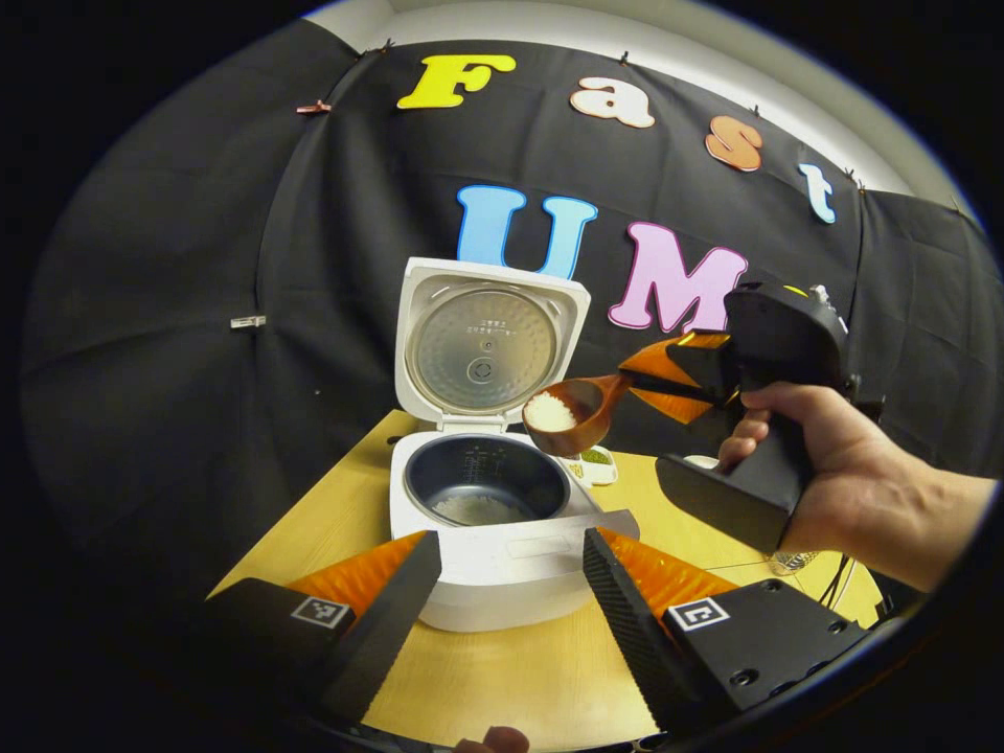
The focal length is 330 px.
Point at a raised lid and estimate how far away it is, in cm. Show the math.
Location: (485, 345)
Edge pixels: (397, 337), (569, 360)
Span in pixels = sqrt((569 - 397)^2 + (360 - 337)^2) = 174 px
Physical span: about 24.1 cm
Depth = focal length * physical span / span in pixels = 330 * 24.1 / 174 = 45.7 cm
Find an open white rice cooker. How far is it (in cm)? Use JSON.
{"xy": [493, 501], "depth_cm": 50.6}
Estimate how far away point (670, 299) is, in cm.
74.6
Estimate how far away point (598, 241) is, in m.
0.704
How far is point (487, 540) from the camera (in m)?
0.248
